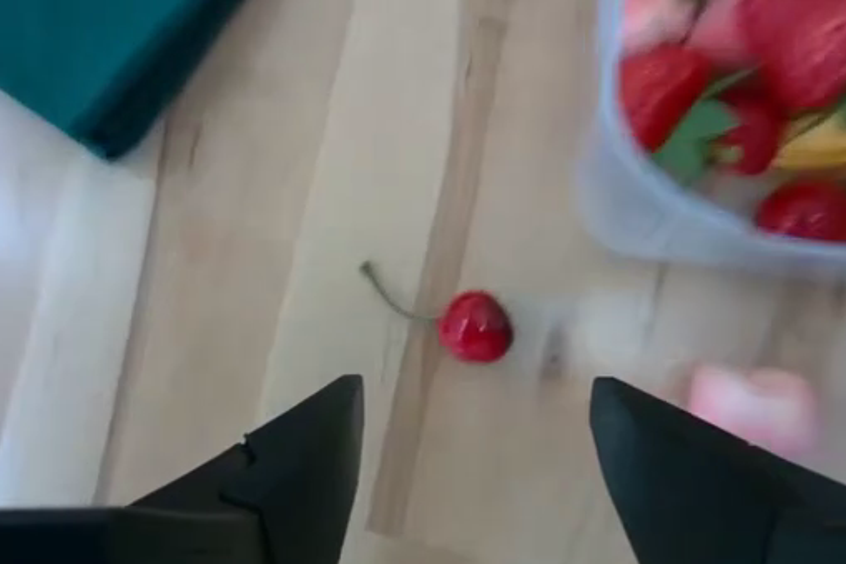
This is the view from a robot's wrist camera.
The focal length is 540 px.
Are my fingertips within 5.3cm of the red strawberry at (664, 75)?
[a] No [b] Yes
[a] No
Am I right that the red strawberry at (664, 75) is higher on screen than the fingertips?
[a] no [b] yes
[b] yes
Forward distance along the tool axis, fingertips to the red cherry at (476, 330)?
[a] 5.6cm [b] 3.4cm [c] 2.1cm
[a] 5.6cm
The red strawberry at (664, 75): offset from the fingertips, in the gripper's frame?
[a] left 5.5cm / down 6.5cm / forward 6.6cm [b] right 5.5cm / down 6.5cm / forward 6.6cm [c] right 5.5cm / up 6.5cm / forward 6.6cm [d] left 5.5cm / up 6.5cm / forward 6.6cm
[c] right 5.5cm / up 6.5cm / forward 6.6cm
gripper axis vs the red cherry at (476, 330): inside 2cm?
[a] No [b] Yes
[b] Yes
